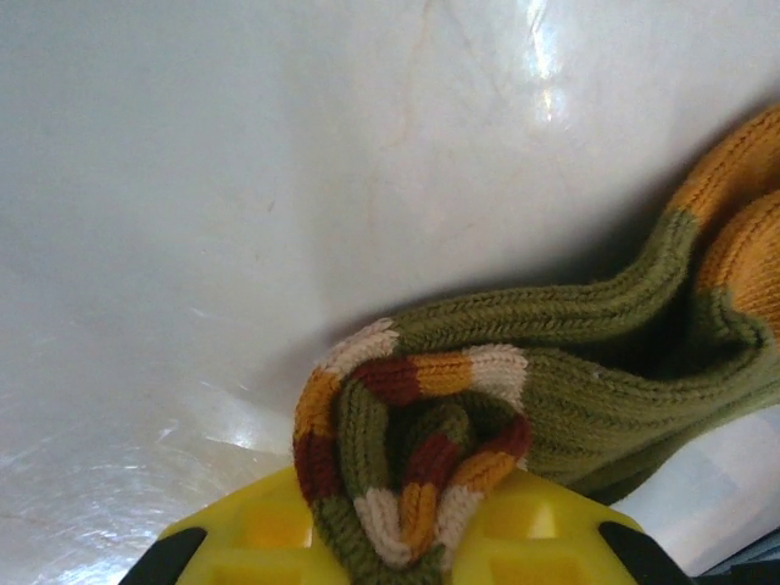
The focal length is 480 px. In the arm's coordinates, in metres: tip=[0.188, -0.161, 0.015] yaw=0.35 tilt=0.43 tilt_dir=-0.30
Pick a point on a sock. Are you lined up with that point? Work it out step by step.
Sock: pixel (640, 360)
Where the gripper would land: (394, 460)
Error right in the image ~ 0.047 m
Error up in the image ~ 0.018 m
Image right, in the arm's axes = (cos(yaw), sin(yaw)) = (cos(0.35), sin(0.35)) = (0.939, 0.343)
Image up, in the arm's axes = (-sin(yaw), cos(yaw)) = (-0.343, 0.939)
Move = error right * image right + error up * image up = 0.047 * (0.939, 0.343) + 0.018 * (-0.343, 0.939) = (0.038, 0.033) m
New position = tip + move = (0.188, -0.161) + (0.038, 0.033) = (0.226, -0.128) m
Distance to move = sqrt(0.038**2 + 0.033**2) = 0.050 m
Lined up (within 0.02 m)? 0.050 >= 0.02, so no
